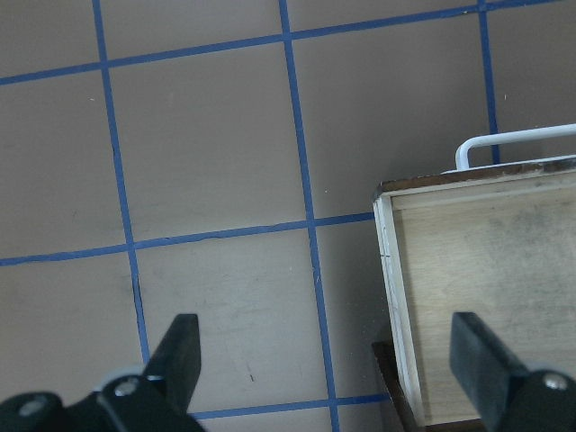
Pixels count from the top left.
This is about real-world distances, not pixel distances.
The spot at (326, 322) and the spot at (376, 103) are 11.4 inches apart.
From the camera's viewpoint, the closer of the spot at (376, 103) and the spot at (493, 190) is the spot at (493, 190).
The estimated depth of the spot at (409, 415) from the camera is 14.3 inches.
The distance between the camera and the spot at (326, 322) comes out to 21.6 inches.
The depth of the spot at (158, 191) is 21.7 inches.
In this image, the depth of the spot at (324, 229) is roughly 21.3 inches.
The range from the camera to the spot at (171, 191) is 21.6 inches.
